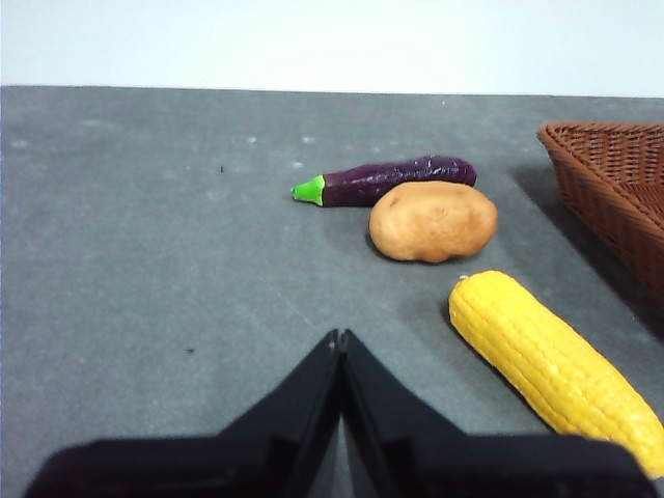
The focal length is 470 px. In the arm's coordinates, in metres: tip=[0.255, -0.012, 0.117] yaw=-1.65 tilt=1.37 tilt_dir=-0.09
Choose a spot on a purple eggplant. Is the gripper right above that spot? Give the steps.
Purple eggplant: at (360, 186)
Going straight down, the gripper lands: below the picture
Gap right in the picture ≈ 0.024 m
Gap up in the picture ≈ 0.283 m
Picture right, in the arm's axes = (cos(yaw), sin(yaw)) = (cos(-1.65), sin(-1.65)) = (-0.079, -0.997)
Picture up, in the arm's axes = (-sin(yaw), cos(yaw)) = (0.997, -0.079)
Move = gap right × picture right + gap up × picture up = 0.024 × (-0.079, -0.997) + 0.283 × (0.997, -0.079) = (0.280, -0.046) m
Goal = tip + move = (0.255, -0.012) + (0.280, -0.046) = (0.535, -0.058) m
Distance to move = √(0.280² + (-0.046)²) = 0.284 m
Lined up (within 0.02 m)? 0.284 ≥ 0.02, so no
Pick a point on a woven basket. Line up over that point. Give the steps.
Woven basket: at (591, 176)
Going straight down, the gripper lands: below the picture
Gap right in the picture ≈ 0.196 m
Gap up in the picture ≈ 0.239 m
Picture right, in the arm's axes = (cos(yaw), sin(yaw)) = (cos(-1.65), sin(-1.65)) = (-0.079, -0.997)
Picture up, in the arm's axes = (-sin(yaw), cos(yaw)) = (0.997, -0.079)
Move = gap right × picture right + gap up × picture up = 0.196 × (-0.079, -0.997) + 0.239 × (0.997, -0.079) = (0.223, -0.214) m
Goal = tip + move = (0.255, -0.012) + (0.223, -0.214) = (0.478, -0.226) m
Distance to move = √(0.223² + (-0.214)²) = 0.309 m
Lined up before the move (within 0.02 m)? 0.309 ≥ 0.02, so no
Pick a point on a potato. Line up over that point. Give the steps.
Potato: at (432, 222)
Going straight down, the gripper lands: below the picture
Gap right in the picture ≈ 0.070 m
Gap up in the picture ≈ 0.194 m
Picture right, in the arm's axes = (cos(yaw), sin(yaw)) = (cos(-1.65), sin(-1.65)) = (-0.079, -0.997)
Picture up, in the arm's axes = (-sin(yaw), cos(yaw)) = (0.997, -0.079)
Move = gap right × picture right + gap up × picture up = 0.070 × (-0.079, -0.997) + 0.194 × (0.997, -0.079) = (0.188, -0.085) m
Goal = tip + move = (0.255, -0.012) + (0.188, -0.085) = (0.443, -0.097) m
Distance to move = √(0.188² + (-0.085)²) = 0.206 m
Lined up before the move (within 0.02 m)? 0.206 ≥ 0.02, so no
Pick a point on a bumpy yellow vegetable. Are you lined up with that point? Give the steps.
Bumpy yellow vegetable: at (571, 384)
Going straight down, the gripper lands: below the picture
Gap right in the picture ≈ 0.118 m
Gap up in the picture ≈ 0.061 m
Picture right, in the arm's axes = (cos(yaw), sin(yaw)) = (cos(-1.65), sin(-1.65)) = (-0.079, -0.997)
Picture up, in the arm's axes = (-sin(yaw), cos(yaw)) = (0.997, -0.079)
Move = gap right × picture right + gap up × picture up = 0.118 × (-0.079, -0.997) + 0.061 × (0.997, -0.079) = (0.051, -0.122) m
Goal = tip + move = (0.255, -0.012) + (0.051, -0.122) = (0.306, -0.134) m
Distance to move = √(0.051² + (-0.122)²) = 0.132 m
Lined up (within 0.02 m)? 0.132 ≥ 0.02, so no
